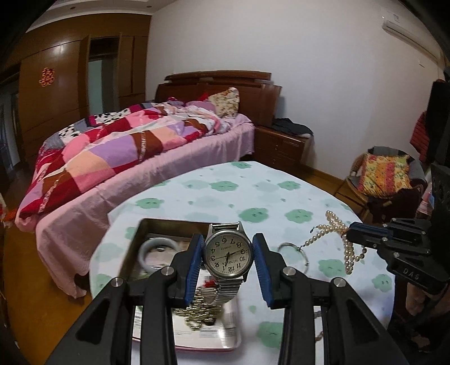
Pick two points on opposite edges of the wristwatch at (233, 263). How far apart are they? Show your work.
Actual span ≈ 3.2 cm
Edges: (203, 262), (252, 264)
Span in the image = √((252 − 203)² + (264 − 262)²) = 49 px
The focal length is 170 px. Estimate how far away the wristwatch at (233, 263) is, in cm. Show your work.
Depth = focal length × actual span / span in the image = 170 × 3.2 / 49 = 11.1 cm
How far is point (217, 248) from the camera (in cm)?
10.9
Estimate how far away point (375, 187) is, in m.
0.806
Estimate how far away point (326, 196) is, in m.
0.432
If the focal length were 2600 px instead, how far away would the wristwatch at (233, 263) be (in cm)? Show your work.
Depth = focal length × actual span / span in the image = 2600 × 3.2 / 49 = 169.8 cm
